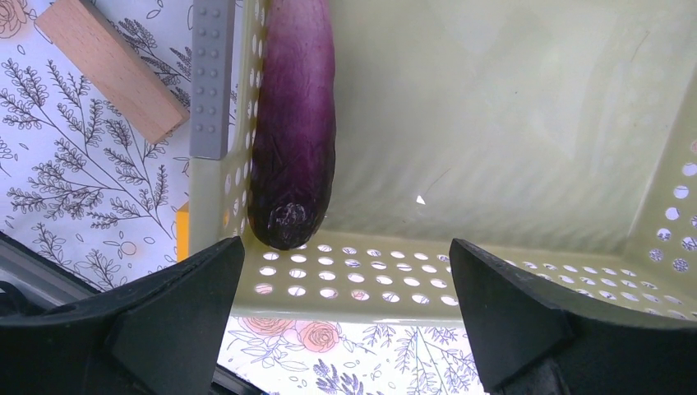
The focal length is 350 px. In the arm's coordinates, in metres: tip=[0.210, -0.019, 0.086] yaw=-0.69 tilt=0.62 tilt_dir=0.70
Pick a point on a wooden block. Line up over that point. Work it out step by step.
Wooden block: pixel (73, 24)
Spot straight below the gripper: (330, 199)
Error right in the image ≈ -0.127 m
Error up in the image ≈ 0.095 m
Image right, in the arm's axes = (cos(yaw), sin(yaw)) = (cos(-0.69), sin(-0.69)) = (0.771, -0.637)
Image up, in the arm's axes = (-sin(yaw), cos(yaw)) = (0.637, 0.771)
Move = error right × image right + error up × image up = -0.127 × (0.771, -0.637) + 0.095 × (0.637, 0.771) = (-0.037, 0.154) m
Target = tip + move = (0.210, -0.019) + (-0.037, 0.154) = (0.173, 0.135) m
Length of the move = √((-0.037)² + 0.154²) = 0.158 m
Lined up already (within 0.02 m)? 0.158 ≥ 0.02, so no
